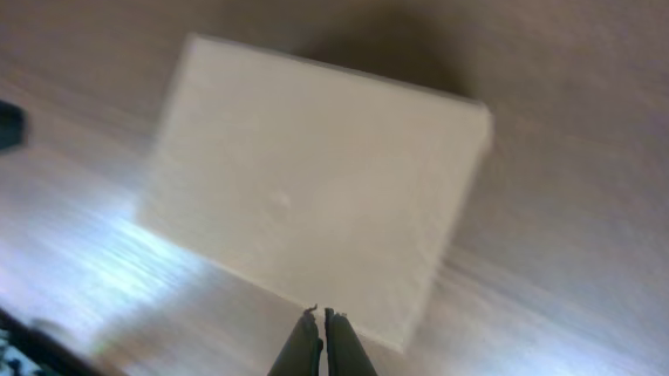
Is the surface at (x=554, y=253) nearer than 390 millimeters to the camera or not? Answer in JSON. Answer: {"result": true}
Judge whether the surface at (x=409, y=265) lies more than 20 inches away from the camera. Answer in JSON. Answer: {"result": false}
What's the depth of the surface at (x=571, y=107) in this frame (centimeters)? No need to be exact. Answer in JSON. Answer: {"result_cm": 27}
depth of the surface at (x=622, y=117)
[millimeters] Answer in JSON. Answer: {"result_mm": 264}
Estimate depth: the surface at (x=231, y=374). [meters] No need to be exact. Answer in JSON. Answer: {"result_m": 0.40}
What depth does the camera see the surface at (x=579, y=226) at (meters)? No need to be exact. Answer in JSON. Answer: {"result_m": 0.28}
